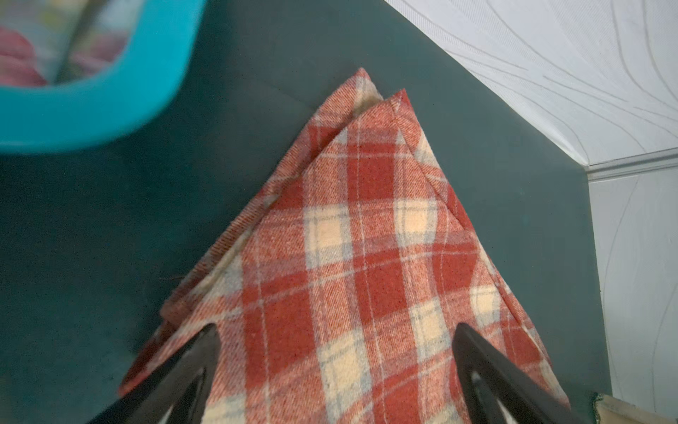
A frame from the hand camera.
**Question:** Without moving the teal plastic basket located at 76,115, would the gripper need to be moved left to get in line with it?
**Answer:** yes

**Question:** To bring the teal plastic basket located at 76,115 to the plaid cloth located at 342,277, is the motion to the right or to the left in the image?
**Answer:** right

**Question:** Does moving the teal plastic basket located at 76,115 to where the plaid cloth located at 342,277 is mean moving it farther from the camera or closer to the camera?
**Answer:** farther

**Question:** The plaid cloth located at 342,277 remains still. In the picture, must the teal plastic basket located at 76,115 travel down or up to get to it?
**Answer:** down

